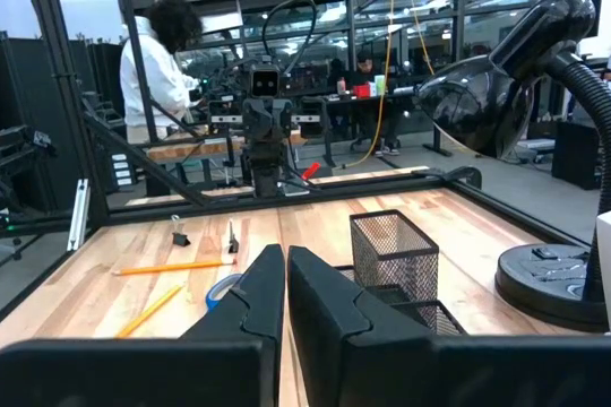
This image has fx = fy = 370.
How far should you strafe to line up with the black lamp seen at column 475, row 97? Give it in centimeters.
About 22.9 cm right, I think.
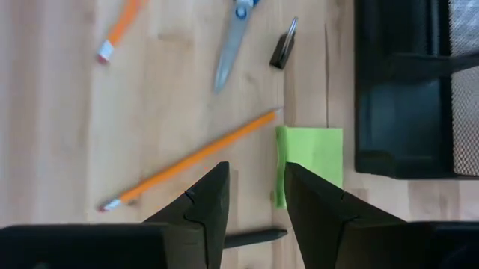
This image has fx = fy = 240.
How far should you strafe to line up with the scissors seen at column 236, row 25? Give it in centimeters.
About 1.2 cm left, I think.
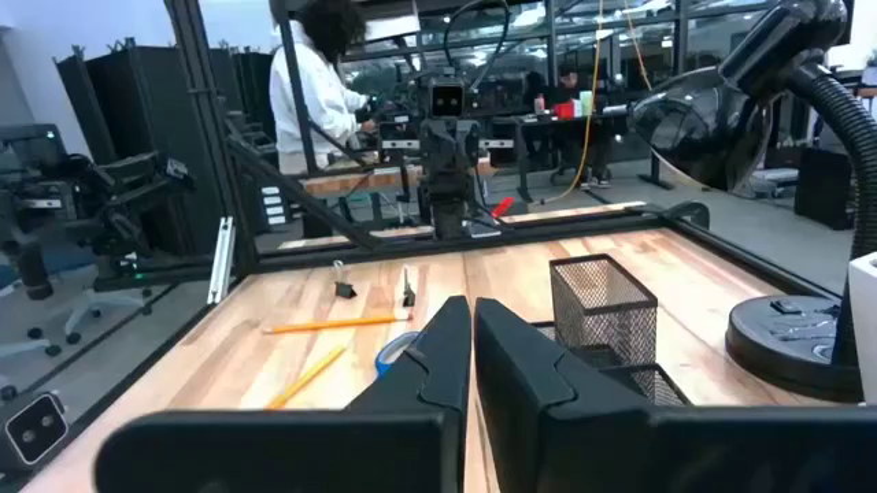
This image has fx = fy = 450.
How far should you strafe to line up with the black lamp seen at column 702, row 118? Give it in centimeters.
About 22.9 cm right, I think.
